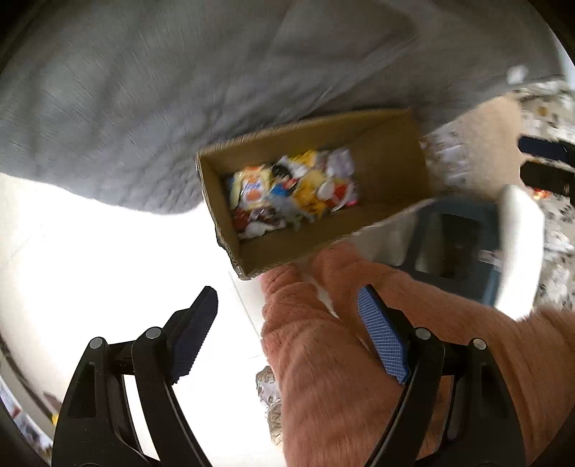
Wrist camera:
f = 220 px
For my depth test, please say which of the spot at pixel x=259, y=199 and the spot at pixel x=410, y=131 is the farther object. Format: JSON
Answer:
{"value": "spot at pixel x=259, y=199"}
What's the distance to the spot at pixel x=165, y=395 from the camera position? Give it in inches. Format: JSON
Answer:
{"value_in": 1.7}
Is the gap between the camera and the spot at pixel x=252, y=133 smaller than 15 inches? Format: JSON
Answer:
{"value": true}
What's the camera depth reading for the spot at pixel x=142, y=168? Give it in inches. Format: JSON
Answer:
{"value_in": 7.6}
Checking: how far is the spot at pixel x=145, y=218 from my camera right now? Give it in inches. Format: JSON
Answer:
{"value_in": 24.0}
